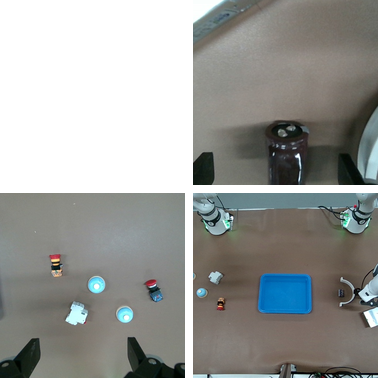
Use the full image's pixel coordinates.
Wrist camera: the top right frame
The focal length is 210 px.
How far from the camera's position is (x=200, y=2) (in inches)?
4.04

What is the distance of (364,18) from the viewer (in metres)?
0.129

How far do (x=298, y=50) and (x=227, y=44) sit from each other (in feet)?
0.162

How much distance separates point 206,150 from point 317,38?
125 mm

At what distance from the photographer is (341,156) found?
0.144m

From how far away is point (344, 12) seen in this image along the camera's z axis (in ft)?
0.427

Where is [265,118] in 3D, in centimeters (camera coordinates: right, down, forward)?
(-1.5, 1.9, 15.9)

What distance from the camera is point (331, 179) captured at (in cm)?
16.8

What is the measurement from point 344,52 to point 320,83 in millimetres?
26

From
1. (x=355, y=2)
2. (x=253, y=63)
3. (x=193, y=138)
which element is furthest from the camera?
(x=193, y=138)

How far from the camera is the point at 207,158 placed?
143 millimetres

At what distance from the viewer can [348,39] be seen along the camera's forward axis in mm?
135

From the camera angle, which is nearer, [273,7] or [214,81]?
[273,7]

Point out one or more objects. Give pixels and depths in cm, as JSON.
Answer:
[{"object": "capacitor", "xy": [287, 167], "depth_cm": 14.0}]

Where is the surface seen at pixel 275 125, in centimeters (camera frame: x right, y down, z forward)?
(-0.7, 2.3, 15.3)

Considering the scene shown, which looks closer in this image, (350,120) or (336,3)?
(336,3)

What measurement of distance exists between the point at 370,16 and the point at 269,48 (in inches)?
2.67

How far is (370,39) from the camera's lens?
0.133 meters
